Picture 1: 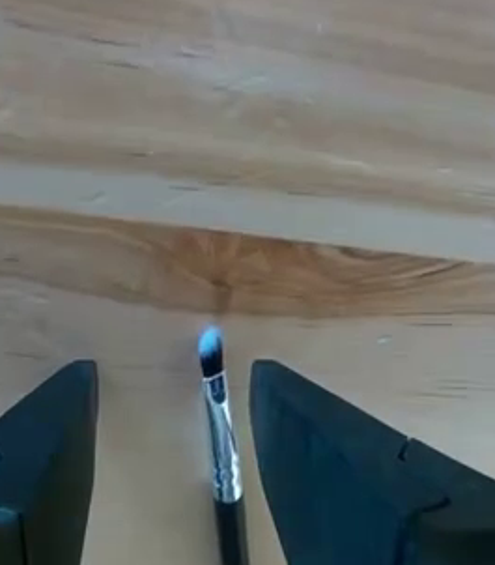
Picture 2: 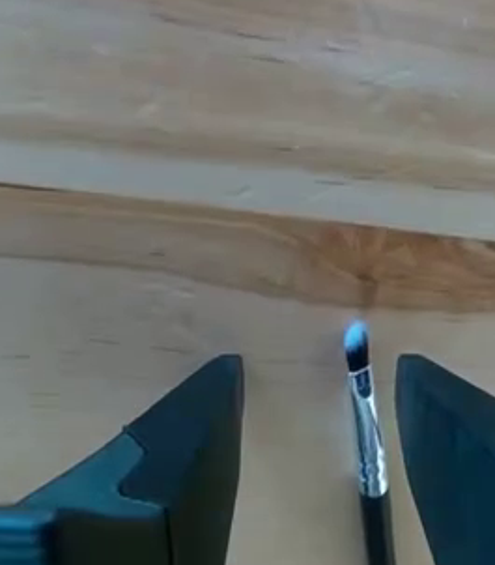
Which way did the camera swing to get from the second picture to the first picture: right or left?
right
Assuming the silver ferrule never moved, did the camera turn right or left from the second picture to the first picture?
right
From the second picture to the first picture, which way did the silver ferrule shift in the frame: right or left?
left
